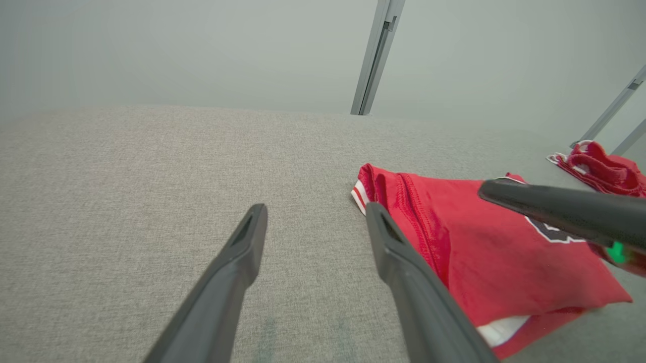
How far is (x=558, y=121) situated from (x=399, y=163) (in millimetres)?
1042

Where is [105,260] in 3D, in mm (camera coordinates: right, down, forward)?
(-159, 51, 174)

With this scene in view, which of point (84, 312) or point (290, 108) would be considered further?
point (290, 108)

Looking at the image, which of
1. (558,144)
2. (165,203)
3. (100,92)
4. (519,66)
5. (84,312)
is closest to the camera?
(84,312)

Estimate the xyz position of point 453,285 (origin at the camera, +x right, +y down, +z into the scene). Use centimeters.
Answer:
(9.0, 6.5, 16.9)

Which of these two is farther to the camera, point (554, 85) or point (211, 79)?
point (554, 85)

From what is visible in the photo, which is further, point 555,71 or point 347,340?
point 555,71

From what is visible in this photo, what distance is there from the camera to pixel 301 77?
26.14 inches

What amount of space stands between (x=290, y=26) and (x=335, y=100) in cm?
22.3

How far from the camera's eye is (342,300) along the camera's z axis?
0.598ft

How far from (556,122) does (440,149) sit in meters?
0.95

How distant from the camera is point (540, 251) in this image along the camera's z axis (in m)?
0.21

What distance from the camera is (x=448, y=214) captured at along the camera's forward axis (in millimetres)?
217

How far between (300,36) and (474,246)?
0.61 meters

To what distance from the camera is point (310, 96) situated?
70.3cm

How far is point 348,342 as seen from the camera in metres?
0.17

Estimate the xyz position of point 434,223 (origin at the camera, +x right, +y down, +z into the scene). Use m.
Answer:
(0.089, 0.026, 0.197)

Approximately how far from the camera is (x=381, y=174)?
0.23 metres

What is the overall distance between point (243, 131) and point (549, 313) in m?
0.37

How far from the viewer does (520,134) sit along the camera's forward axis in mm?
516

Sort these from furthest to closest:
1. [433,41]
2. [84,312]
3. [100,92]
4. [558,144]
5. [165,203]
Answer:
[433,41]
[100,92]
[558,144]
[165,203]
[84,312]

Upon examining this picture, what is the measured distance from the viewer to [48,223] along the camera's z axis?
19.0 centimetres

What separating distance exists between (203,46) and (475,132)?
2.044ft
